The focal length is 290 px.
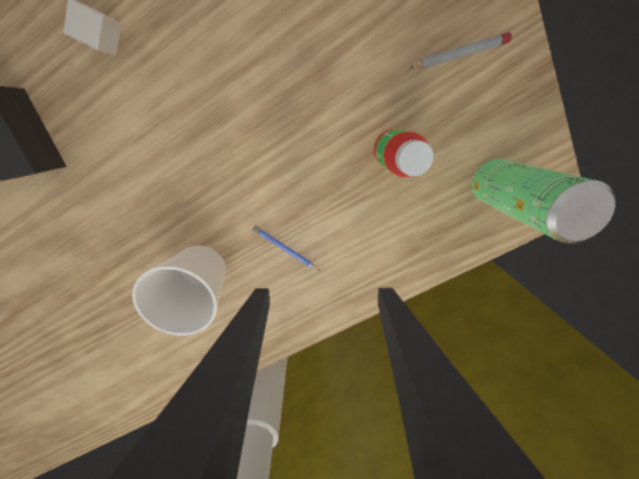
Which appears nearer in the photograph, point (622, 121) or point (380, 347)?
point (380, 347)

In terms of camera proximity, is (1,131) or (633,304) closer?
(1,131)

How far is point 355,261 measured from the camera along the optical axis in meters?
0.398

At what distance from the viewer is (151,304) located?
341mm

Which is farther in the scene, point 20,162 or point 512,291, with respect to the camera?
point 512,291

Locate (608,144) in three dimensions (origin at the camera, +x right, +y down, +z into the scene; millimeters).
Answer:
(1231, -407, 1246)

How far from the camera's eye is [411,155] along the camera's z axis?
25.7cm

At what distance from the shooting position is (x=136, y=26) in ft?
0.957

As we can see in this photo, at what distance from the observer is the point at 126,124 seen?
0.327m

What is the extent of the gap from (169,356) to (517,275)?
1.619m

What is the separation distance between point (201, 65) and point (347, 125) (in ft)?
0.543

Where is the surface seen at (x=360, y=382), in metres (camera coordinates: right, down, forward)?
(0.110, 0.387, 0.791)

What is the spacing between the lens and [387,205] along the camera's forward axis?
1.206 feet

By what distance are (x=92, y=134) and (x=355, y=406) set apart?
2.499 ft

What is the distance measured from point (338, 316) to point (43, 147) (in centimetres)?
40.9

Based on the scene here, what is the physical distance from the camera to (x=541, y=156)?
0.347m

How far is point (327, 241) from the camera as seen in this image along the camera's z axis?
0.386m
